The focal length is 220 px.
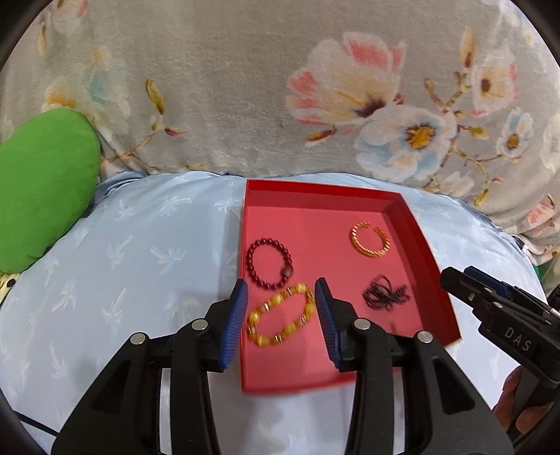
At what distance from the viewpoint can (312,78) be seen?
258 mm

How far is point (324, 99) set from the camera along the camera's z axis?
28.7 centimetres

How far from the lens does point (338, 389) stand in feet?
0.53

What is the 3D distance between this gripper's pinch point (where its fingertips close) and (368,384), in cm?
8.8

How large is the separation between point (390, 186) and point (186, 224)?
39.4cm

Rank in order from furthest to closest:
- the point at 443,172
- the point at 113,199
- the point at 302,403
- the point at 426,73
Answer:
1. the point at 443,172
2. the point at 113,199
3. the point at 426,73
4. the point at 302,403

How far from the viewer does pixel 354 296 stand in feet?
0.78

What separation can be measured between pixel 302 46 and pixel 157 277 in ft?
1.16

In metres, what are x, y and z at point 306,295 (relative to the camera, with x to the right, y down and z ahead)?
(0.029, 0.077, 0.231)

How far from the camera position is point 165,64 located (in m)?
0.22

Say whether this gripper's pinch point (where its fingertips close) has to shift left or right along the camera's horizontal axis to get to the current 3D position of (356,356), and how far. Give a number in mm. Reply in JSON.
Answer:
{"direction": "right", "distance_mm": 28}

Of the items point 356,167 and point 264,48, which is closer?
point 264,48

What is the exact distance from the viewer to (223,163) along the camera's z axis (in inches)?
15.33

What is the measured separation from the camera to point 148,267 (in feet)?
0.74

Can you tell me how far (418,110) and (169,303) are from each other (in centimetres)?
46.6

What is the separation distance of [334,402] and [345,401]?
13 millimetres

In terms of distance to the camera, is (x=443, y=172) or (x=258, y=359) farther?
(x=443, y=172)

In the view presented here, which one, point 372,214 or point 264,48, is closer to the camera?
point 264,48

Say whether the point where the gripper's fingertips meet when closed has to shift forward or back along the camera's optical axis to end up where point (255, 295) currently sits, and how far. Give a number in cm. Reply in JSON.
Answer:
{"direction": "forward", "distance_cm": 9.3}

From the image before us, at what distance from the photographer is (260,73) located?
0.827 ft

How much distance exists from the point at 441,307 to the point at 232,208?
320 mm

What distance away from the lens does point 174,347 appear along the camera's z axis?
0.06 m

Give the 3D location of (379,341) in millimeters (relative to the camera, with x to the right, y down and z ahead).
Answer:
(36, 41, 64)

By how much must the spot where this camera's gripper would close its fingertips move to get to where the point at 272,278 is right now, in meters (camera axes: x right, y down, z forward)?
(-0.009, 0.023, 0.109)

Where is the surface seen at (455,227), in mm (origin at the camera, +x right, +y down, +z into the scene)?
(359, 1, 333)

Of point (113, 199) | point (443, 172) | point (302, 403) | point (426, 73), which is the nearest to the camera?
point (302, 403)

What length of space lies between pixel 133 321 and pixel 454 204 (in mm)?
638
